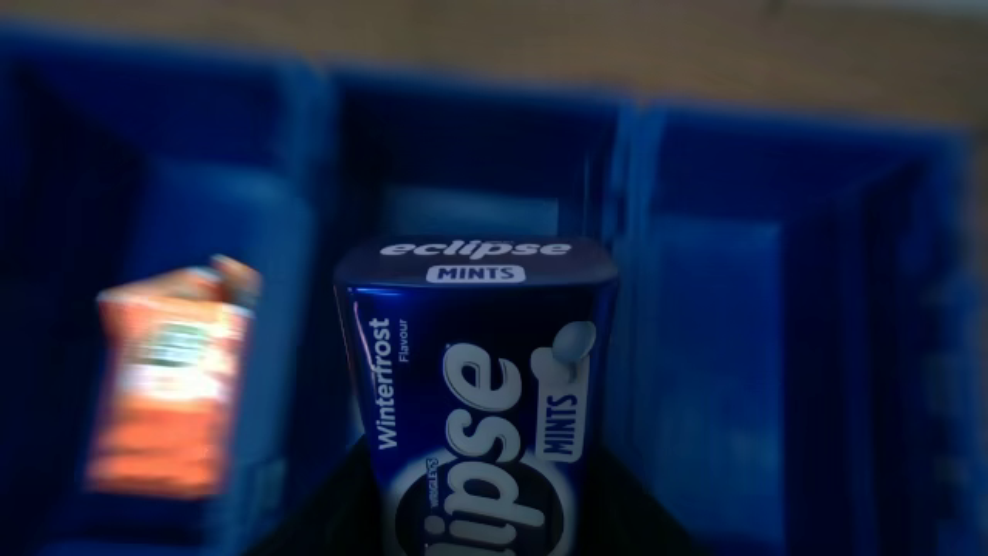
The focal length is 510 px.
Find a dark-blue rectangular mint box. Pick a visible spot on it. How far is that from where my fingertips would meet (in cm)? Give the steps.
Where the fingertips would meet: pixel (492, 438), depth ≈ 9.9 cm
Dark-blue rectangular mint box: pixel (479, 386), depth ≈ 6.9 cm
Ahead = object depth - fingertip depth = 6.9 - 9.9 = -3.0 cm
Right of the fingertips ≈ -0.2 cm
Down from the fingertips ≈ -1.6 cm
Total distance = √(ahead² + right² + down²) = √((-3.0)² + (-0.2)² + (-1.6)²) = 3.4 cm
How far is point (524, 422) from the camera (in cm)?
7.0
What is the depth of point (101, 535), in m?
0.171
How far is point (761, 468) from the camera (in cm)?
20.9
